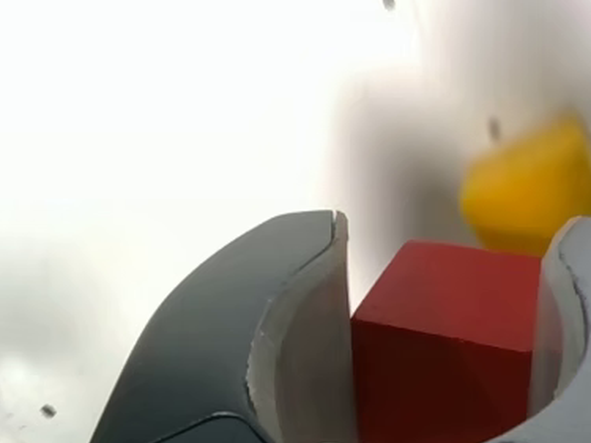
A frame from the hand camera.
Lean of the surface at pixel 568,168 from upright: 85°
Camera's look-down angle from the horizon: 58°
